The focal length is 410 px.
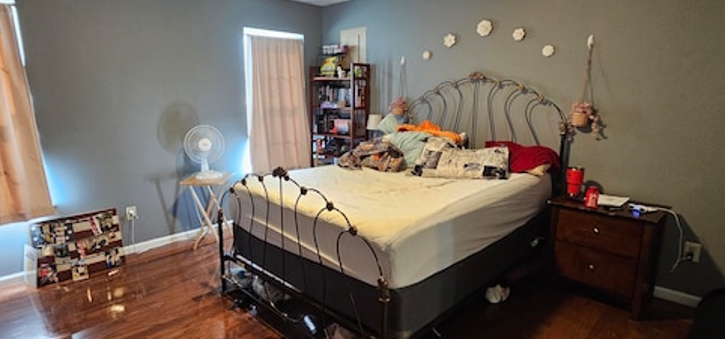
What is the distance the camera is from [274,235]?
2.46 m

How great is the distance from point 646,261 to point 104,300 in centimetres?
352

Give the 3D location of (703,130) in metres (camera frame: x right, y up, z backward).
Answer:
(2.10, 0.24, -2.69)

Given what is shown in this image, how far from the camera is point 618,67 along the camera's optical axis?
2.93 m

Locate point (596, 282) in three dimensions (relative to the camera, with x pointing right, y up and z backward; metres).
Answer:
(1.52, -0.74, -2.79)

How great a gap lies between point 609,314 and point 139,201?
12.3 ft

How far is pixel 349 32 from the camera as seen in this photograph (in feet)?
14.9

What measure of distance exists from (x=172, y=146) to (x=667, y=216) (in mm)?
3917

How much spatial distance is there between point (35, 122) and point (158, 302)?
1.66 meters

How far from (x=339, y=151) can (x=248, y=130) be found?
105 cm

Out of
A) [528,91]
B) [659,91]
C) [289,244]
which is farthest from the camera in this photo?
[528,91]

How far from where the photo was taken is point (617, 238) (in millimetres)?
2657

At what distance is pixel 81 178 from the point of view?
3.17m

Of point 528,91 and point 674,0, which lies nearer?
point 674,0

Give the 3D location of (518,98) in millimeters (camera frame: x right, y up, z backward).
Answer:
(1259, 577, -3440)

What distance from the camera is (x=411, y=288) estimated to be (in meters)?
1.92

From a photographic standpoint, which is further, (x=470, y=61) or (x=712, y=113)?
(x=470, y=61)

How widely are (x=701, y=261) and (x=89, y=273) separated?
437 cm

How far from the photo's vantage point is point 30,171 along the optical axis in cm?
289

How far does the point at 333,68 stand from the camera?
4531 millimetres

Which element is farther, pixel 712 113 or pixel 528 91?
pixel 528 91

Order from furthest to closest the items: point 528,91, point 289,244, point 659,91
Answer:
point 528,91 > point 659,91 > point 289,244

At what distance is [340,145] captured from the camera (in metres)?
4.73
